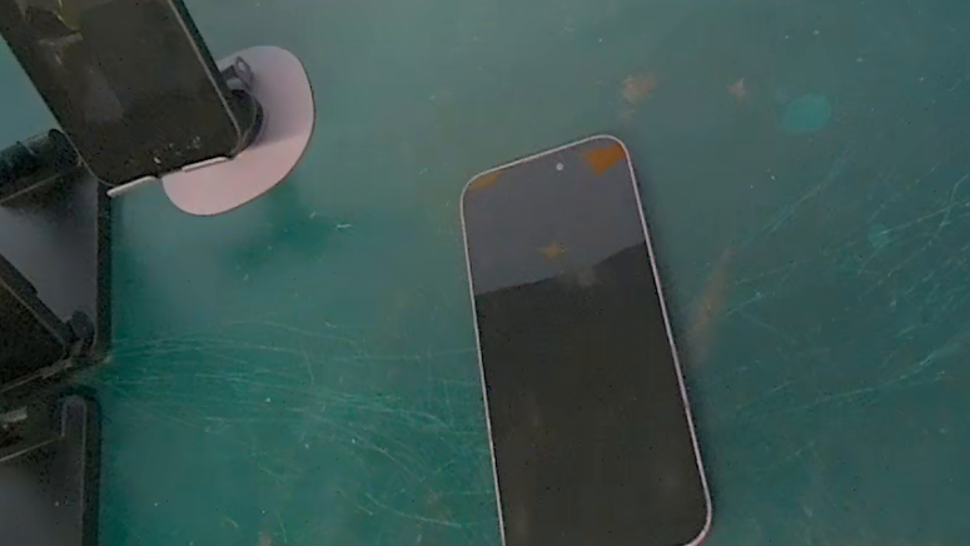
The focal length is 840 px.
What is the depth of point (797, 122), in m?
0.323
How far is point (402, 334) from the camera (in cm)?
33.4
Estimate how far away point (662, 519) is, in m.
0.276
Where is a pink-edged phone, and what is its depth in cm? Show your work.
Pixel: (583, 358)
Edge pixels: (481, 377), (674, 337)
Size in the image = sqrt((674 - 481)**2 + (377 - 337)**2) = 197 px
True size ~ 7.1 cm
Distance from the camera = focal length * true size / size in the image = 840 * 7.1 / 197 = 30.3 cm
